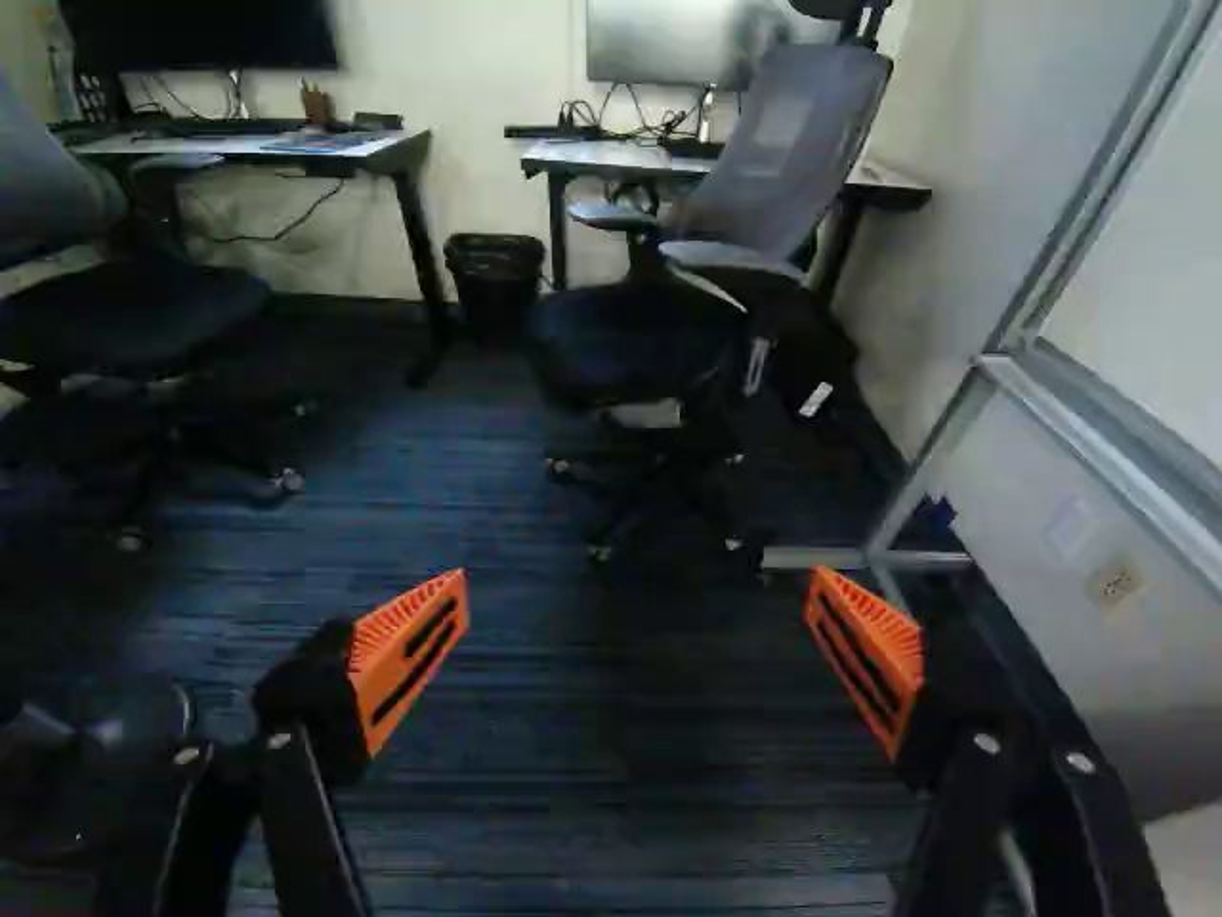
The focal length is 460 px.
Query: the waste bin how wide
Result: 1.0 feet.
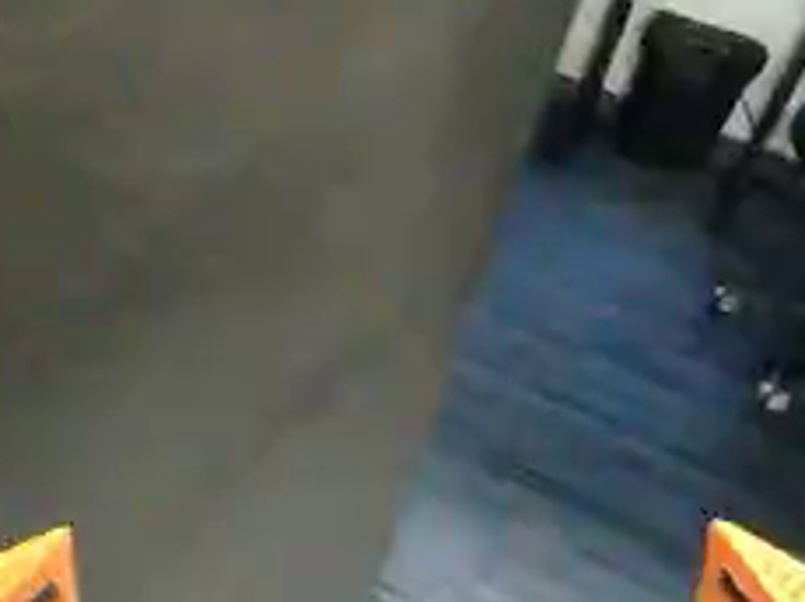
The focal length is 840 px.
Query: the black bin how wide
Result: 1.0 feet.
